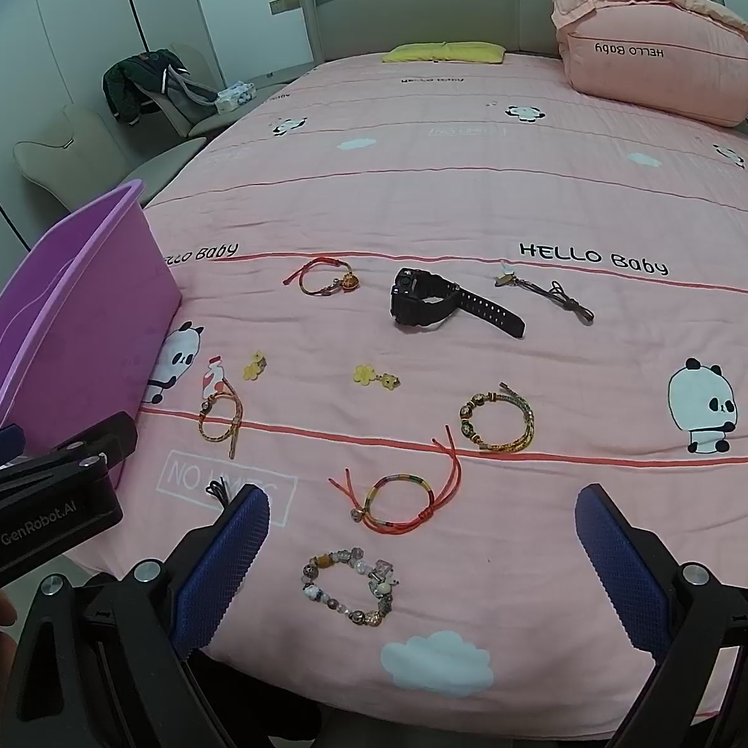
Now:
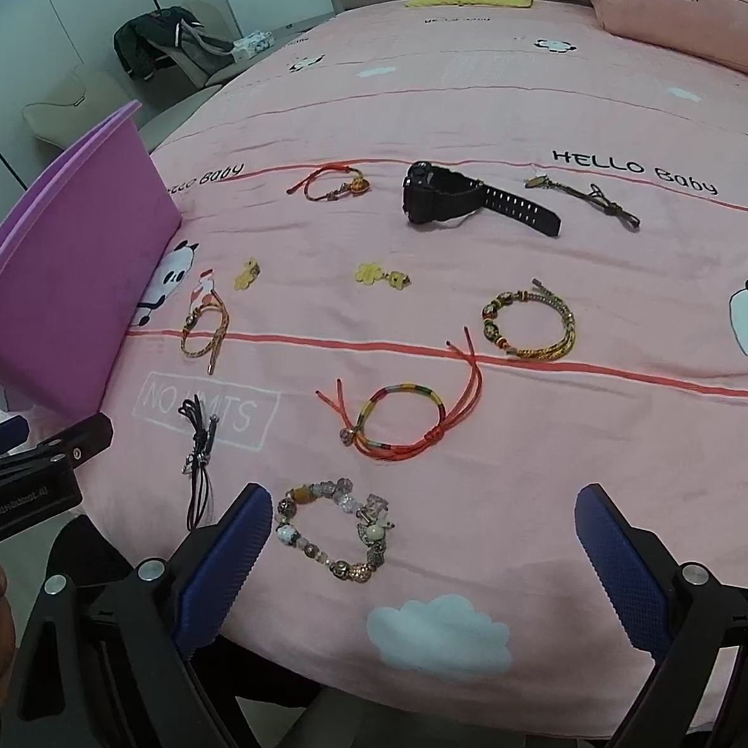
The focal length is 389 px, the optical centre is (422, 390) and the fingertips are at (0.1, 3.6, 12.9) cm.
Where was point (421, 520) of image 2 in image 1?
[419, 577]
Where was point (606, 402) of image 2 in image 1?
[558, 482]
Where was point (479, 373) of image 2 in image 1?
[459, 465]
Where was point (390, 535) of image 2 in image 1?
[395, 589]
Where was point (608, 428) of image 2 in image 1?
[559, 502]
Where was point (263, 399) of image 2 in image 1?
[282, 482]
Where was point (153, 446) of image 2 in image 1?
[182, 518]
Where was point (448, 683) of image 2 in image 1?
[447, 697]
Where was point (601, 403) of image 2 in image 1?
[554, 483]
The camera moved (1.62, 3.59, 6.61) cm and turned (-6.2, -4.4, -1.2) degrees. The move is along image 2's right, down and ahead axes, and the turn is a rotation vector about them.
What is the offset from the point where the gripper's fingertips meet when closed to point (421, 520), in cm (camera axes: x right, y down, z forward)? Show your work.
Match in image 1: (419, 577)
Lens distortion: noticeable, but triangulation still works here
Corrected for the turn = (419, 577) rotated by (6.2, 4.4, 1.2) degrees = (445, 528)
Parallax in x = 445 − 421 = 24 px
Pixels from centre = 445 − 422 = 23 px
Depth = (focal length × move right − pixels from centre × move ahead) / parallax = (389 × 1.62 − 23 × 6.61) / 24 = (630.18 − 152.03) / 24 = 478.15 / 24 = 19.9 cm
Right of the camera ≈ -0.1 cm
Down from the camera ≈ 6.9 cm
From the fingertips = (right, down, depth) − fingertips = (-0.1, 6.9, 19.9) − (0.1, 3.6, 12.9) = (-0.2, 3.3, 7.0) cm
Between the fingers? no
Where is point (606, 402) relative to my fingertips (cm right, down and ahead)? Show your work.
Match in image 1: (558, 482)
Lens distortion: too large to triangulate
Depth by eye ≈ 21.2 cm
Right of the camera ≈ 10.9 cm
Down from the camera ≈ 0.7 cm
From the fingertips = (right, down, depth) − fingertips = (10.9, 0.7, 21.2) − (0.1, 3.6, 12.9) = (10.8, -2.9, 8.3) cm
Between the fingers? no
